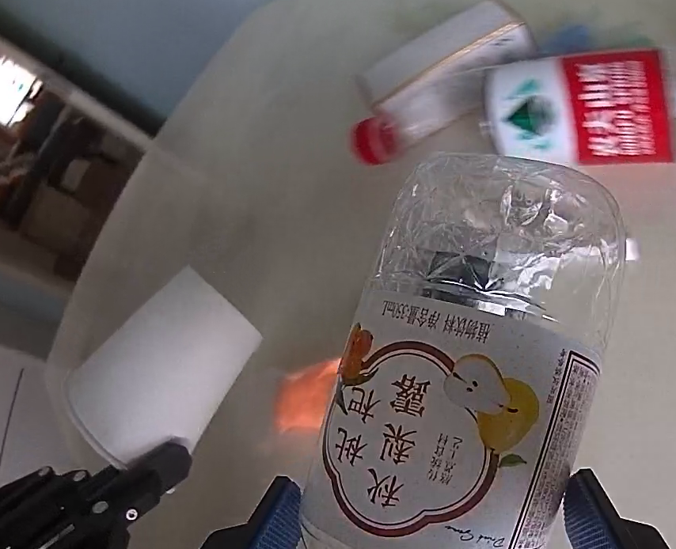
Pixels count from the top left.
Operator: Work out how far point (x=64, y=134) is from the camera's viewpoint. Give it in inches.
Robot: The camera sees point (x=64, y=134) at a depth of 130.2 in.
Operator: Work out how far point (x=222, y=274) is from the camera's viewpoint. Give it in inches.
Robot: The camera sees point (x=222, y=274) at a depth of 17.0 in.
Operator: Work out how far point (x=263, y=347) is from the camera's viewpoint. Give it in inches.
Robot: The camera sees point (x=263, y=347) at a depth of 14.2 in.
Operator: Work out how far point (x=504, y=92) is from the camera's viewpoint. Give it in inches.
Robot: The camera sees point (x=504, y=92) at a depth of 9.3 in.
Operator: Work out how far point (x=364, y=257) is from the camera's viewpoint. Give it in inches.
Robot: The camera sees point (x=364, y=257) at a depth of 13.2 in.
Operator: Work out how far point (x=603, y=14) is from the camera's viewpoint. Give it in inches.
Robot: The camera sees point (x=603, y=14) at a depth of 12.0 in.
